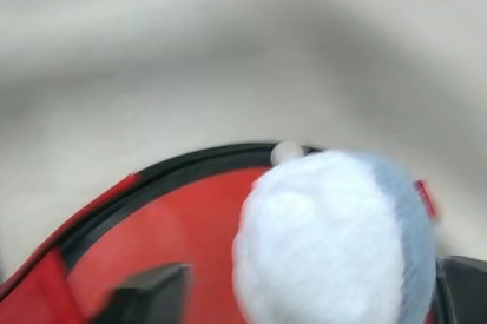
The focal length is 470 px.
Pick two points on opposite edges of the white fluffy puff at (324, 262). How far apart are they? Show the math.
True size ≈ 5.4 cm
Endpoints: (234, 262), (402, 262)
Apparent size = 402 - 234 = 168 px
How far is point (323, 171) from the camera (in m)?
0.15
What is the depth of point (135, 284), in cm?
8.5
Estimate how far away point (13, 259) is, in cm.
22.6
